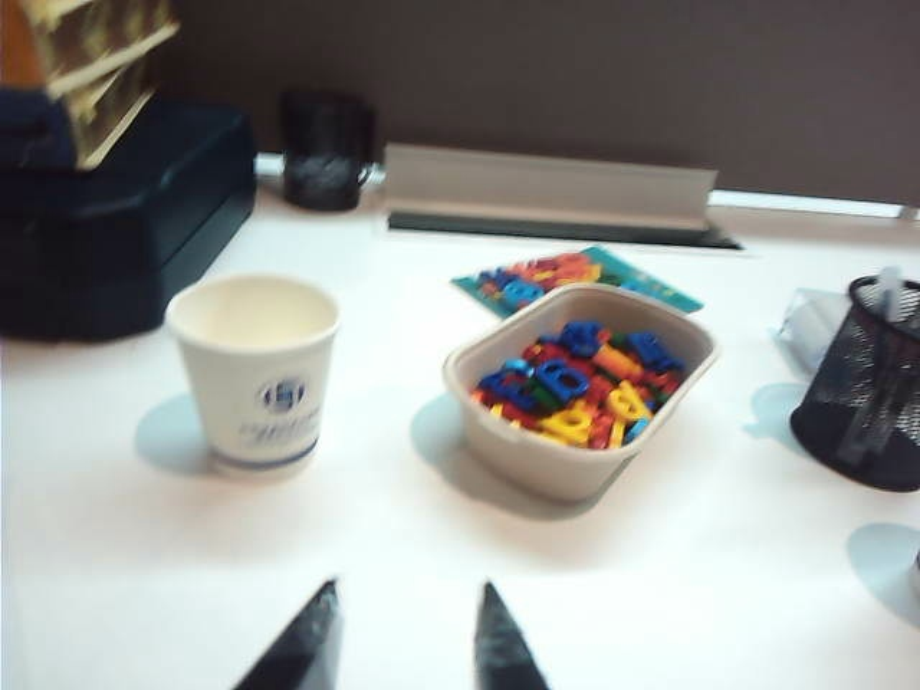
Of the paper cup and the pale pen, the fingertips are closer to the paper cup.
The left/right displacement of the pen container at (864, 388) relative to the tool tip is 229 mm right.
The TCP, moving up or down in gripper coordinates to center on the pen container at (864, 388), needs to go 122 mm down.
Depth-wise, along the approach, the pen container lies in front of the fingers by 251 mm.
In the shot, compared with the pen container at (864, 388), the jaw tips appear lower.
